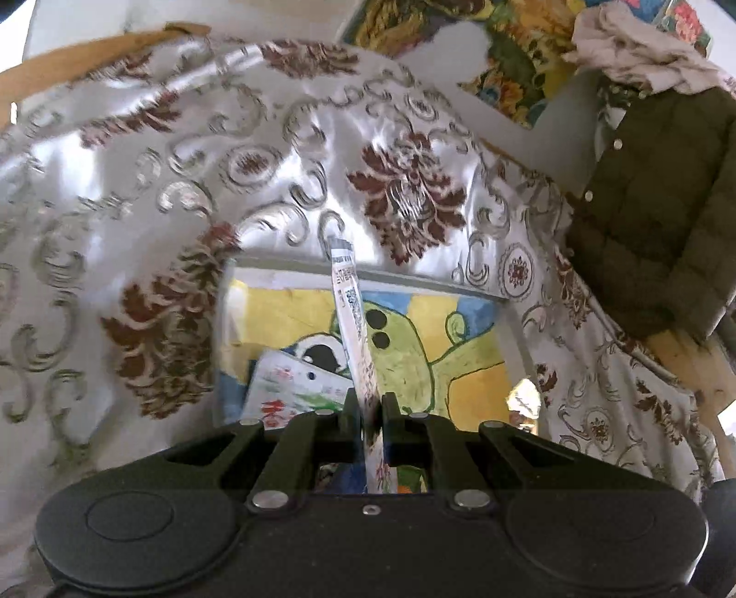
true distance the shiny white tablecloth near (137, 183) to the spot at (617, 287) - 82 cm
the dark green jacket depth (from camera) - 49 cm
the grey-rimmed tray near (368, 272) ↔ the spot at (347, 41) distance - 65 cm
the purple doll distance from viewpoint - not in the image
